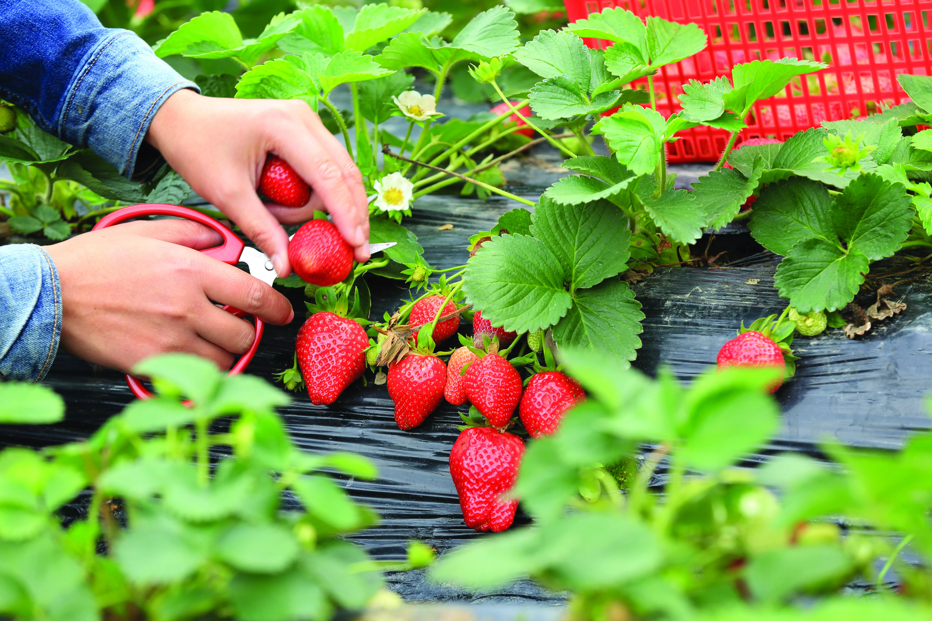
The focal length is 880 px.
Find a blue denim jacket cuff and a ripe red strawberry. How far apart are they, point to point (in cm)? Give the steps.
Blue denim jacket cuff: pixel (117, 99), depth ≈ 53.1 cm
Ripe red strawberry: pixel (485, 476), depth ≈ 44.1 cm
Difference in the image plane ≈ 30.3 cm
Depth difference = 53.1 − 44.1 = 9.0 cm
Distance = √(difference in the image plane² + depth difference²) = √(30.3² + 9.0²) = 31.6 cm
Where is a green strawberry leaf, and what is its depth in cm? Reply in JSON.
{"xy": [830, 236], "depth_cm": 46.5}
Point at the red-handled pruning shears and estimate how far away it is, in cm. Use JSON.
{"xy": [219, 253], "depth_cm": 50.9}
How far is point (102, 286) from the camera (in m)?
0.48
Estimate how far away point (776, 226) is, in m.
0.48
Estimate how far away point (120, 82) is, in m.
0.53
